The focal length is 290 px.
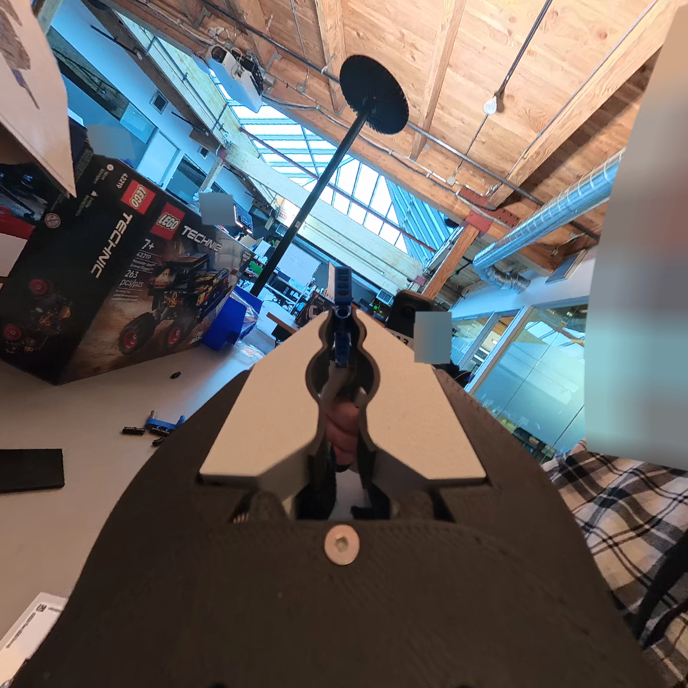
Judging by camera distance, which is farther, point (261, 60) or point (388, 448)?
point (261, 60)

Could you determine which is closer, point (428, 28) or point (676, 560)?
point (676, 560)

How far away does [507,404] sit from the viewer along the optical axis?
3.336 metres

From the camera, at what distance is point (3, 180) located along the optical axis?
8.367ft

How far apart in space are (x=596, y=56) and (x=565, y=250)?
223.7cm

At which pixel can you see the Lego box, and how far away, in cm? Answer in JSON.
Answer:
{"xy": [111, 279], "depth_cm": 23.8}

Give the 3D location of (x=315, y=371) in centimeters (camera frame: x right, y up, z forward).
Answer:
(-1.0, -1.0, 10.0)

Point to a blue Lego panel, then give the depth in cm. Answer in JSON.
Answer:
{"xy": [342, 286], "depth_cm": 13.0}

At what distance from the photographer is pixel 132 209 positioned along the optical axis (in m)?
0.231

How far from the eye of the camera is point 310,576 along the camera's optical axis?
0.149ft

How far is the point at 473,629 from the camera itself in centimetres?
4.0

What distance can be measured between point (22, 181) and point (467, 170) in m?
4.804

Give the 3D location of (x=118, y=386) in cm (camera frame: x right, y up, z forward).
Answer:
(-22.9, -4.3, 29.3)

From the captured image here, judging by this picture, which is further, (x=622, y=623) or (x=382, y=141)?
(x=382, y=141)

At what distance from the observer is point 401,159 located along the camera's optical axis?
3.908 meters

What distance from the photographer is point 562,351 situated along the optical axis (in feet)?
9.815

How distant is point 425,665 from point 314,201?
1677 mm

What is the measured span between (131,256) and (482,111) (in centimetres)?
399.3

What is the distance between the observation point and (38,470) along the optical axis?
0.178 metres
